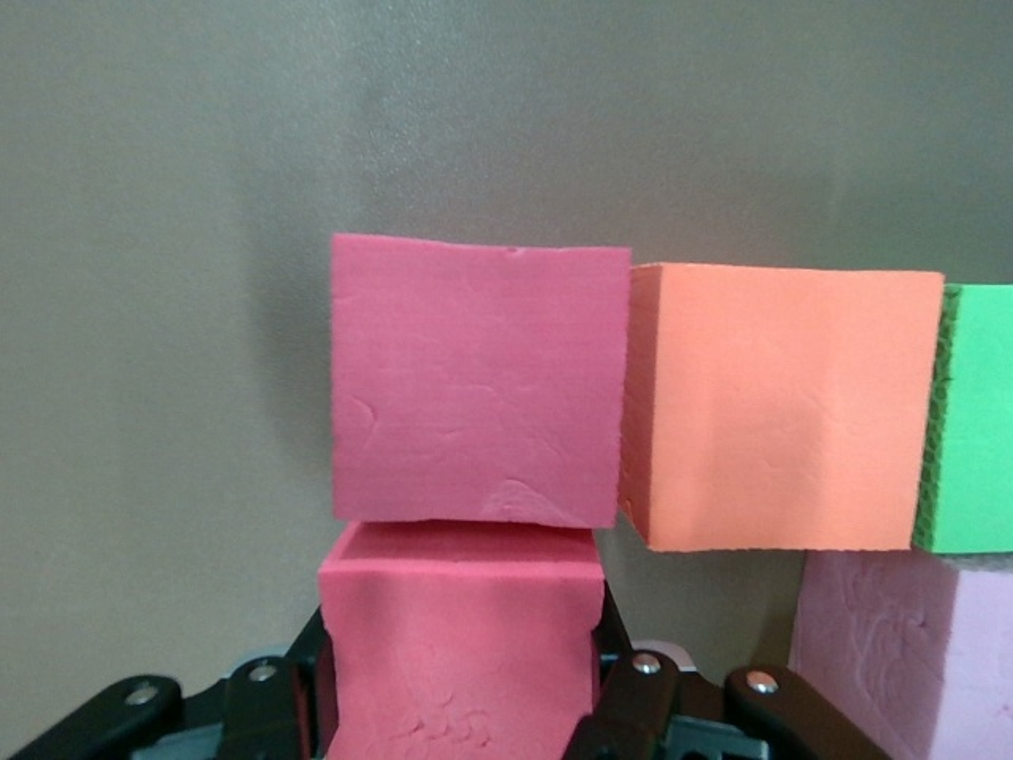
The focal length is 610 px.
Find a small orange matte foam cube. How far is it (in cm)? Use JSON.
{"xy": [779, 383], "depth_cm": 12.1}
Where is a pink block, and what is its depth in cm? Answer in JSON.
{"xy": [480, 355], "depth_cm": 12.1}
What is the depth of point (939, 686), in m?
0.140
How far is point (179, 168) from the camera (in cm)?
17.0
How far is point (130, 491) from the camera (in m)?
0.183
